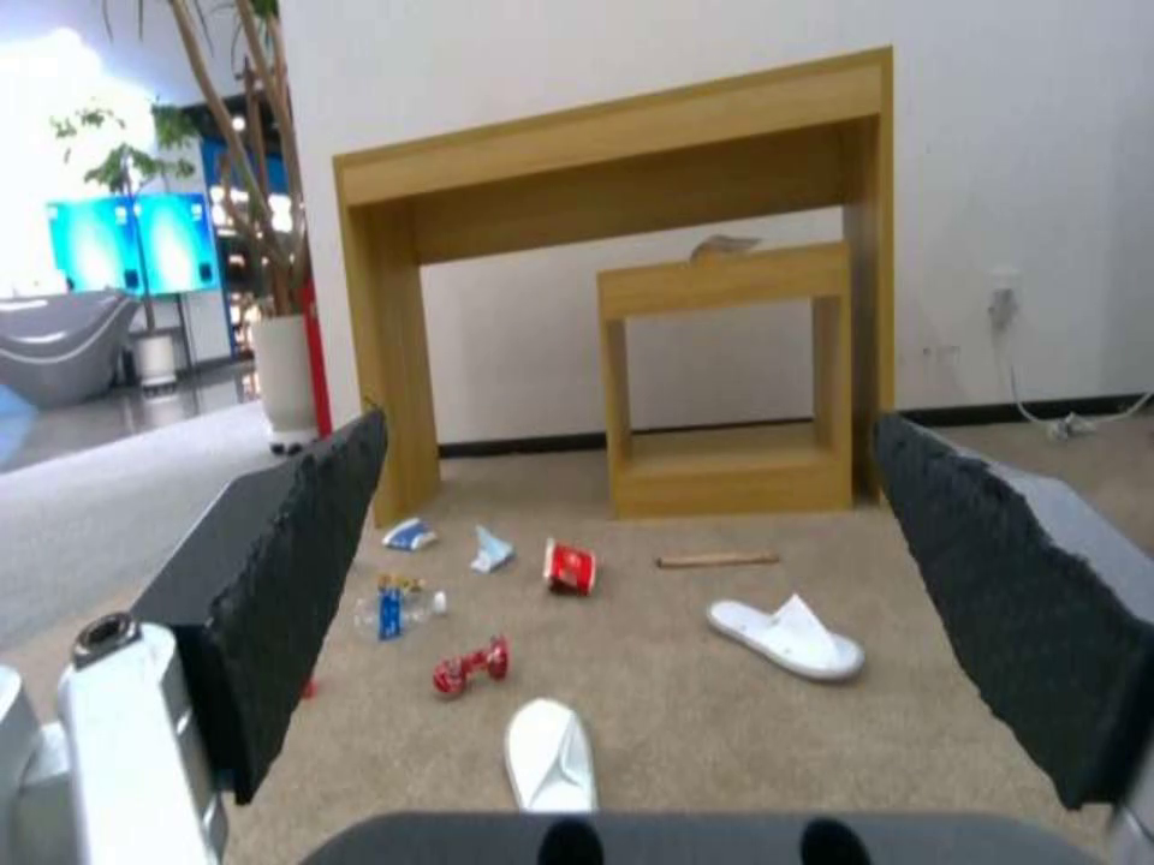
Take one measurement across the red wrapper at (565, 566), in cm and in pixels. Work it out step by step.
Real size ≈ 10.6 cm
Edge pixels: (545, 563), (596, 571)
Size in pixels = √((596 - 545)² + (571 - 563)²) = 52 px
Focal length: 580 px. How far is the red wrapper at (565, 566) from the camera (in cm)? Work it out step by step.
Depth = focal length · real size / size in pixels = 580 · 10.6 / 52 = 118.2 cm
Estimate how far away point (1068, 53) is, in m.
1.693
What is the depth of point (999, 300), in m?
1.820
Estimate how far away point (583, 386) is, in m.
2.130
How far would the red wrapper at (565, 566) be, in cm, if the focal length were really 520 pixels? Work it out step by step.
Depth = focal length · real size / size in pixels = 520 · 10.6 / 52 = 106.0 cm
